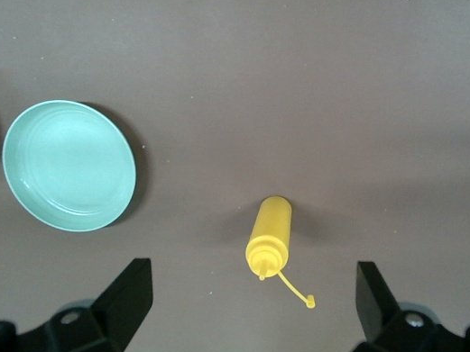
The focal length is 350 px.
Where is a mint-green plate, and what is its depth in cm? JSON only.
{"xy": [68, 160], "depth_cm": 52.2}
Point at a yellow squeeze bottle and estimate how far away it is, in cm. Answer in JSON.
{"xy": [266, 250], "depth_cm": 37.5}
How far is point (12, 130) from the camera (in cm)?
49.7
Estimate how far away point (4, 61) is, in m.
0.502
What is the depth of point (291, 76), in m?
0.480
